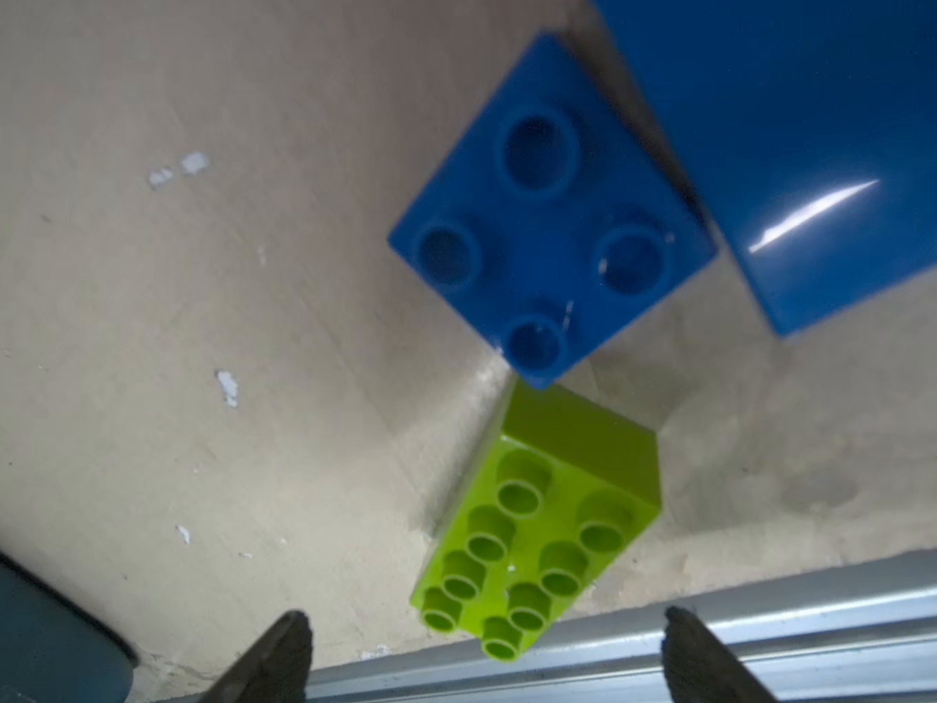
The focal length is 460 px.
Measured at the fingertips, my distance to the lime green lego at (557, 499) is 34 mm.
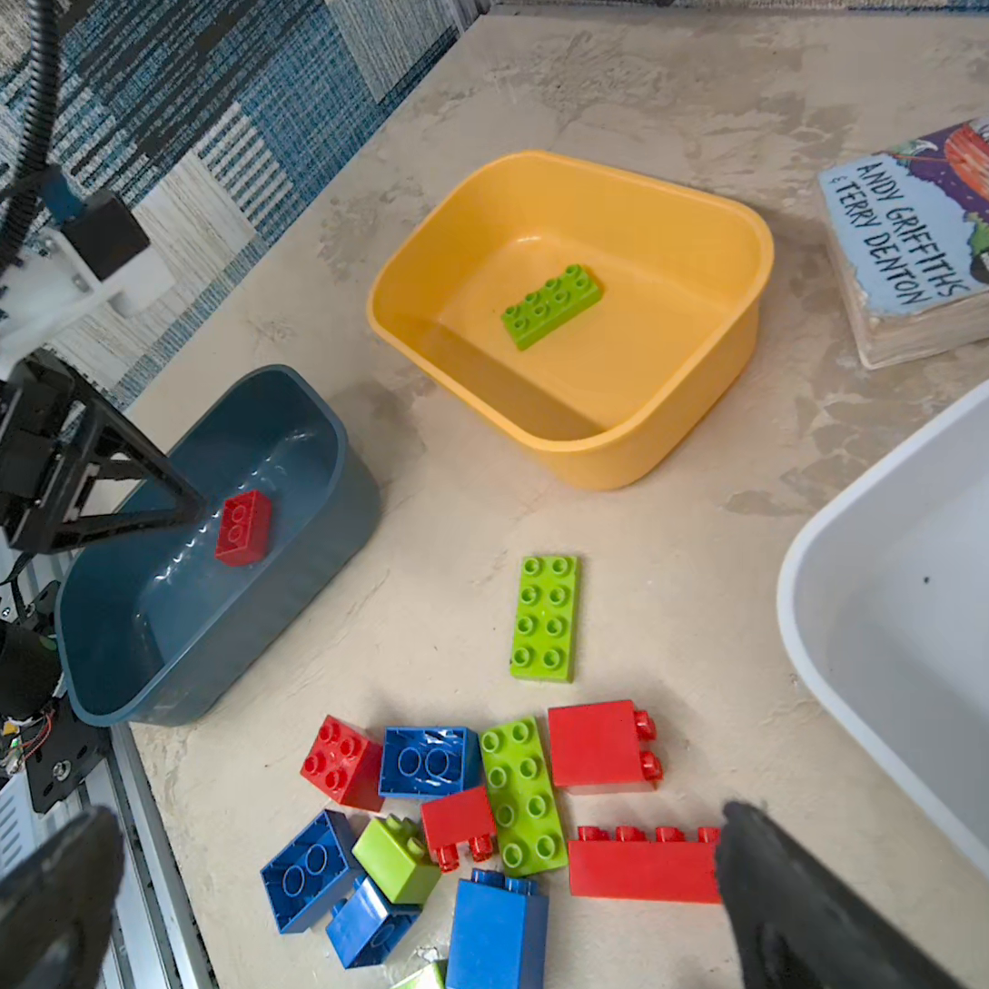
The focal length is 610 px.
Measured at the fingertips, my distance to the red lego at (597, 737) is 206 mm.
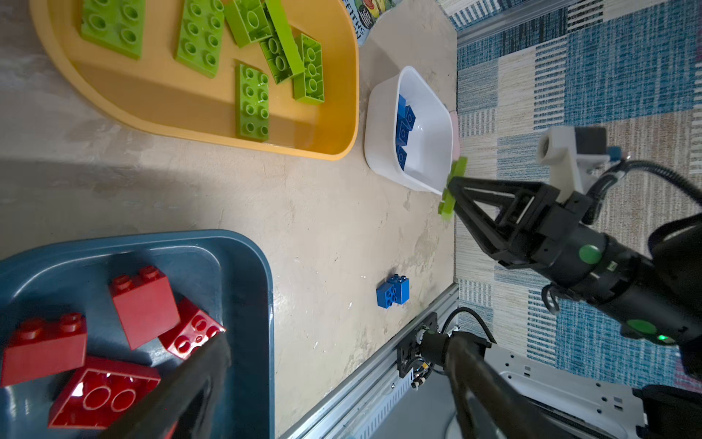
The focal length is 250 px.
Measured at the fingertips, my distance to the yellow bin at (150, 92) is 223 mm.
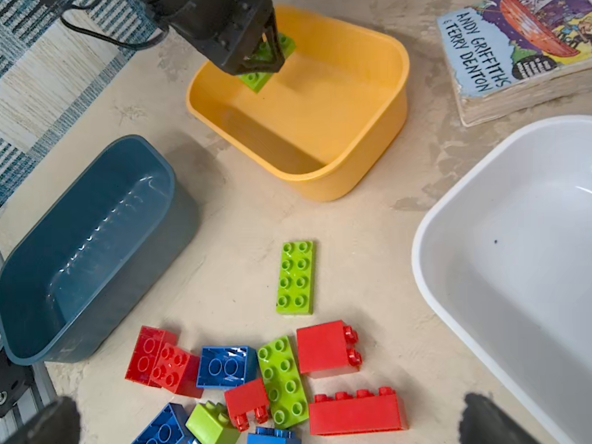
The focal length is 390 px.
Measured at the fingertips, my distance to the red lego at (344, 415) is 214 mm.
